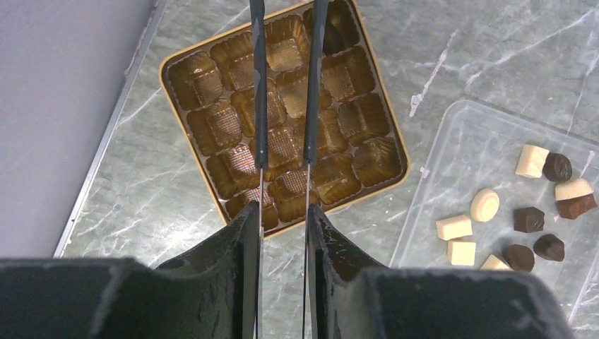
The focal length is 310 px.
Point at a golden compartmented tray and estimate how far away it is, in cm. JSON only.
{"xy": [206, 73], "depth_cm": 26.7}
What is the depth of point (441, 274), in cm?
3.4
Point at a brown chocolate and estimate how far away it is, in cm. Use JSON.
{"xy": [547, 247], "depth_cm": 35.6}
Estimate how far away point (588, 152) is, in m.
0.36
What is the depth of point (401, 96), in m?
0.33
